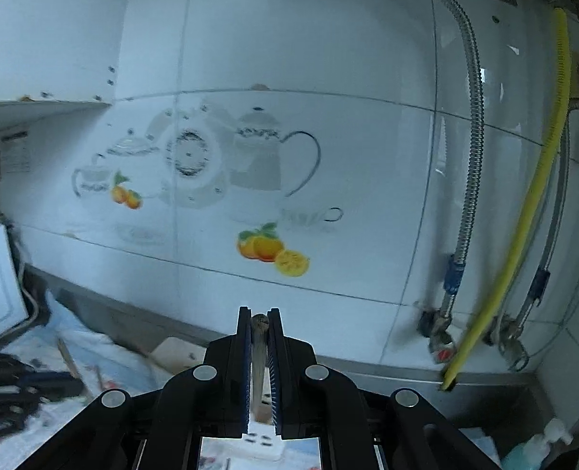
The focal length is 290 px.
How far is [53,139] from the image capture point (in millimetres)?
405

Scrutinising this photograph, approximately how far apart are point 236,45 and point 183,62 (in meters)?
0.08

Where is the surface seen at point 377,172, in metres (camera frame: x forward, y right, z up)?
(0.331, 0.105, 0.073)

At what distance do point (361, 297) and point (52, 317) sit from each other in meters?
0.66

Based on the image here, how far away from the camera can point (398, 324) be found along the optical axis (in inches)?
14.92

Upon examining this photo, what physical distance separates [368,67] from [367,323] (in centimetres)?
32.9

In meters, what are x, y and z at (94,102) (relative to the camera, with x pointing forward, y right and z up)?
(0.326, -0.277, 0.198)

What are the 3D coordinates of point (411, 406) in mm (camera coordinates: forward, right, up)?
(65, 34, -46)

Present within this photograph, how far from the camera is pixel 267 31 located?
302 millimetres

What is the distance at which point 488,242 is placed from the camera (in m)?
0.32

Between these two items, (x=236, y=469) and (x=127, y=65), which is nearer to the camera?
(x=236, y=469)

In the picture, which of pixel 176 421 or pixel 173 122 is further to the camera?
pixel 173 122

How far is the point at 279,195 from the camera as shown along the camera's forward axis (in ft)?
1.19

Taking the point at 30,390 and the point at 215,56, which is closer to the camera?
the point at 30,390

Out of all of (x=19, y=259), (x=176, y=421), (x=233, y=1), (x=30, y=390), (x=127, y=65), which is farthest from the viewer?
(x=19, y=259)

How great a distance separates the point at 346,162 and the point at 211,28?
253 mm

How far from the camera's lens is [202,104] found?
34.4 centimetres

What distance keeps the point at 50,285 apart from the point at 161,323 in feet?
1.09

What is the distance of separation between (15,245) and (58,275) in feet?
0.47

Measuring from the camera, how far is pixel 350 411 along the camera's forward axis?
6.3cm

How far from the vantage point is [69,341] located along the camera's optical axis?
464 mm

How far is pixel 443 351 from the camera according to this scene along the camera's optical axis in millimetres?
298

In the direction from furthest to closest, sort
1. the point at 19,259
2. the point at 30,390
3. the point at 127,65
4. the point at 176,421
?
the point at 19,259 → the point at 127,65 → the point at 30,390 → the point at 176,421
